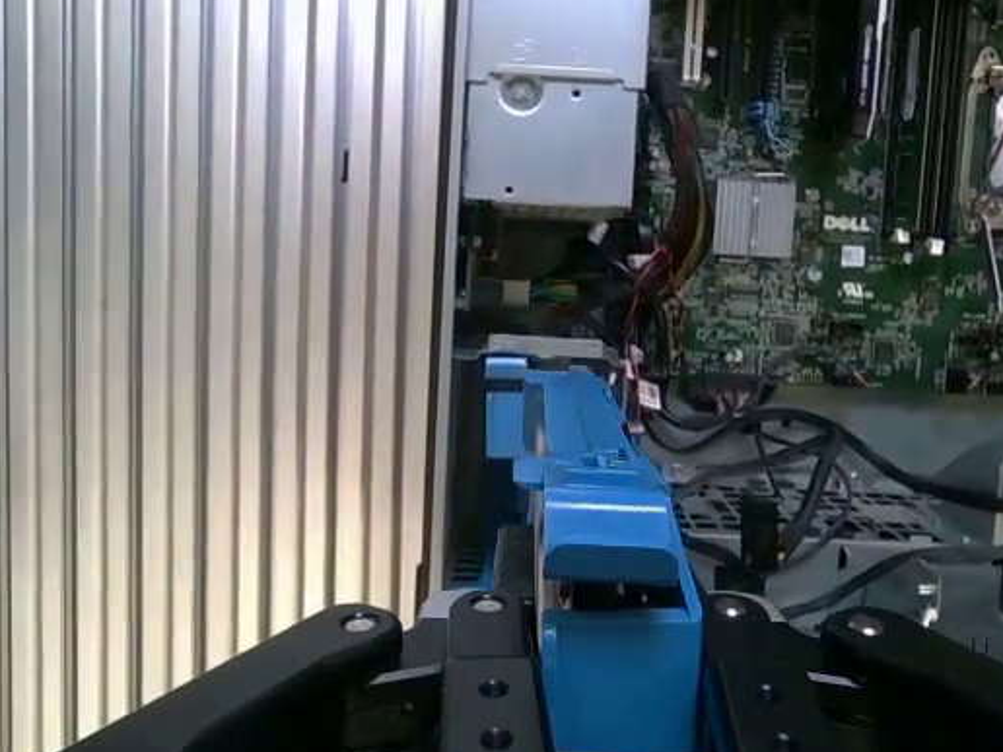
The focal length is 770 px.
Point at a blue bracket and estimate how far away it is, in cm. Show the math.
Position in the image: (622, 661)
Edge pixels: (541, 567), (680, 535)
Apparent span = √((680 - 541)² + (567 - 535)²) = 143 px
Real span ≈ 2.1 cm
Distance = focal length × real span / apparent span = 770 × 2.1 / 143 = 11.3 cm
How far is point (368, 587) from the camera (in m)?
0.473
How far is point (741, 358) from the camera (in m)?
0.441
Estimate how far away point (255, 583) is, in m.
0.471
